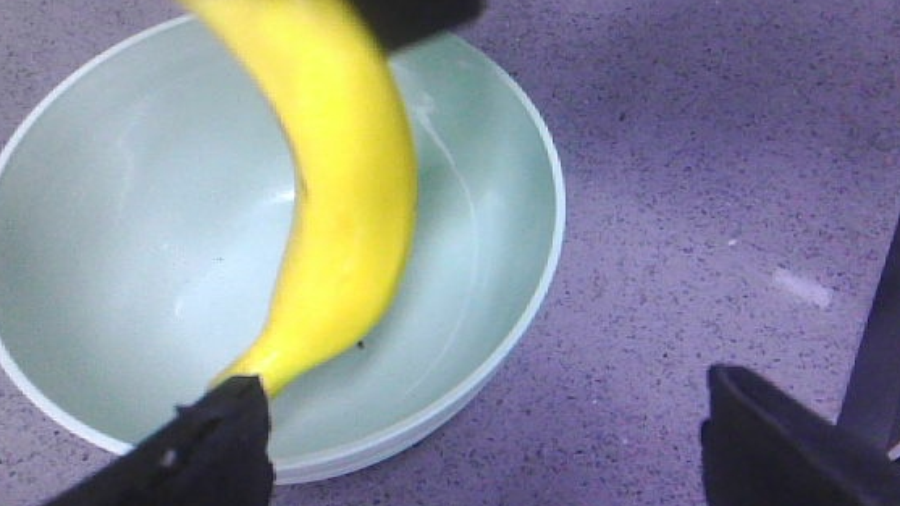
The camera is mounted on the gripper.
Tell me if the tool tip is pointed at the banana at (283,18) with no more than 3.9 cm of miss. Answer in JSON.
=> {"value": false}
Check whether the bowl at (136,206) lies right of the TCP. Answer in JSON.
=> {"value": false}
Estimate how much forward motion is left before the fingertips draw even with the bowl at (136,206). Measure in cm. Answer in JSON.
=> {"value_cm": 21.3}
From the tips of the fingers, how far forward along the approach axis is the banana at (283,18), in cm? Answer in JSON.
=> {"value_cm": 11.8}
